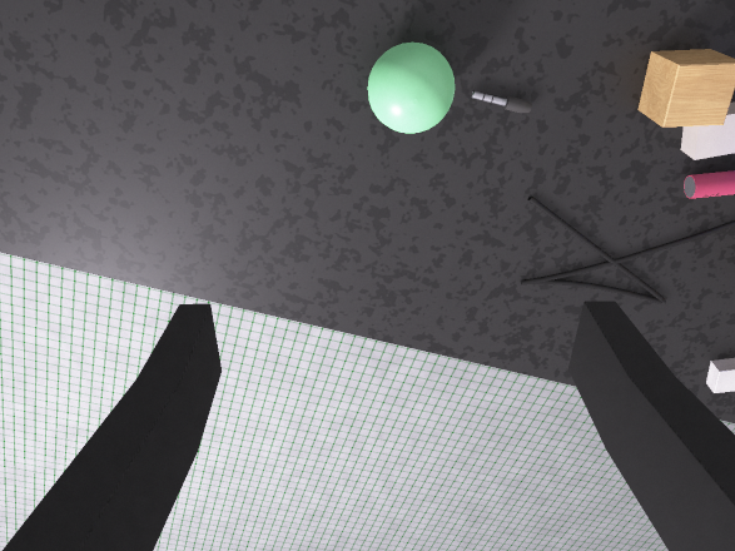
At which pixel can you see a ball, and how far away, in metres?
(411, 88), 0.411 metres

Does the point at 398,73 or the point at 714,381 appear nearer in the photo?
the point at 398,73

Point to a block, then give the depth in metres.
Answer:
(689,87), 0.435 metres

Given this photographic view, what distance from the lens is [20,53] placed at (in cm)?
45.2

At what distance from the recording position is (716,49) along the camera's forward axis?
1.531 feet

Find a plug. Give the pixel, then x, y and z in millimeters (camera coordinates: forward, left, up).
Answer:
[505,102], at (476, -113, 143)

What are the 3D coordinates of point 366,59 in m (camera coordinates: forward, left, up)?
(0.463, 0.001, 0.174)

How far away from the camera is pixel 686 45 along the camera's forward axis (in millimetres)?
464

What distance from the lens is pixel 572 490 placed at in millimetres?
1986

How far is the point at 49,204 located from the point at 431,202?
35.2cm

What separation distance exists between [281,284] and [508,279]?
0.229 m

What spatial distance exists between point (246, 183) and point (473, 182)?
20.6cm

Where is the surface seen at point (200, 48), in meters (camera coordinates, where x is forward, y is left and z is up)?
(0.454, 0.133, 0.181)

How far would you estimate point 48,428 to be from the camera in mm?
1766

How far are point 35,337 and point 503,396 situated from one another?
1.347 m

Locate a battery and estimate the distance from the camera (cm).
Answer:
(720, 183), 51.0 cm

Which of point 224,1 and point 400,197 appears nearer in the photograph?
point 224,1

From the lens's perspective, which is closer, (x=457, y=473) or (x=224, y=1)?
(x=224, y=1)

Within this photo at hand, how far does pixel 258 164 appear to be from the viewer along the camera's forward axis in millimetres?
509

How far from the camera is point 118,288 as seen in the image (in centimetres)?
149.1

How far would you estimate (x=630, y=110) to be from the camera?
49.2cm
